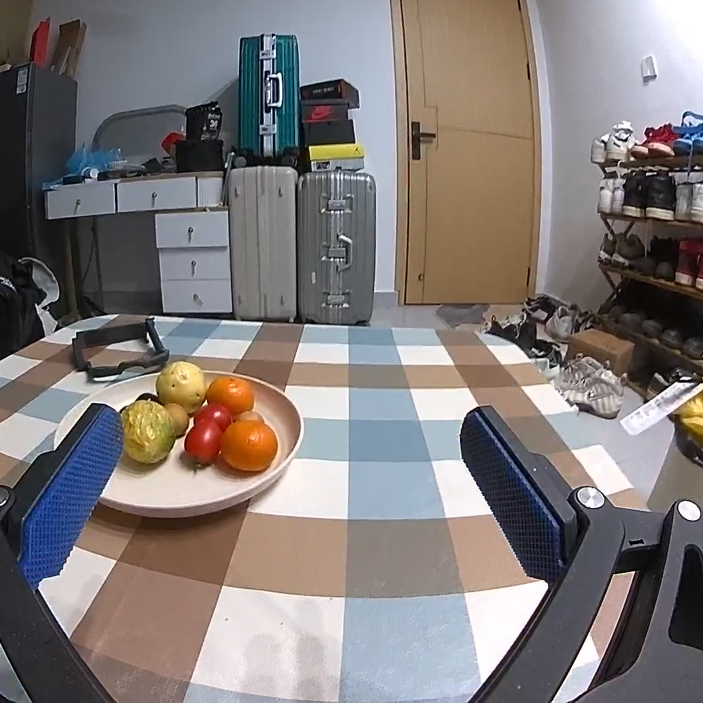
Answer: to be horizontally centred in the photo, the plate located at (171, 487) moves right.
From the plate located at (171, 487), the spot where the red tomato located at (204, 439) is lies, in the camera's frame, 0.022 m right, 0.031 m up and 0.028 m forward.
For the plate located at (171, 487) to end up where the orange located at (248, 442) is, the camera-frame move is 0.057 m right, 0.035 m up and 0.016 m forward.
